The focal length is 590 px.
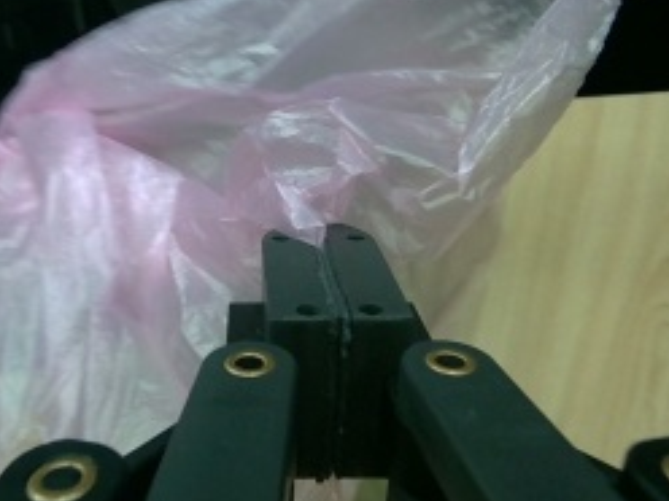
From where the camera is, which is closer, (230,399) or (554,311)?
(230,399)

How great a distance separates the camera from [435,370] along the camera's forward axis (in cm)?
7.6

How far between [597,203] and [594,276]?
70 millimetres

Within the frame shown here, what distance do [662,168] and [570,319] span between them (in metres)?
0.149

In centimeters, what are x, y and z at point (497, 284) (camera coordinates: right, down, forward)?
(10.6, 2.3, 40.0)

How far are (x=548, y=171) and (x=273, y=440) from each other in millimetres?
446

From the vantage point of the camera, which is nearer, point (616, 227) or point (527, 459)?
point (527, 459)

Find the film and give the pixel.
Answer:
(322,238)

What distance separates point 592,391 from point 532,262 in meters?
0.103

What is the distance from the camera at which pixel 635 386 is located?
323 mm

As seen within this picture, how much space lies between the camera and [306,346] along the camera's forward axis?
0.278 ft

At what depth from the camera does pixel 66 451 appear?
5.9 cm

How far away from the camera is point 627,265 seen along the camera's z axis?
1.253 ft

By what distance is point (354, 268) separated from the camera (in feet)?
0.332

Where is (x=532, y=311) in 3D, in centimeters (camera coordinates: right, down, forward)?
(12.1, 3.8, 37.7)

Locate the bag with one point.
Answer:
(236, 144)

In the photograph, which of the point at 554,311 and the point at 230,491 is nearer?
the point at 230,491

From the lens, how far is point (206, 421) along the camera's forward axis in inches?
2.49

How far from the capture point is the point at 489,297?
39.3 cm
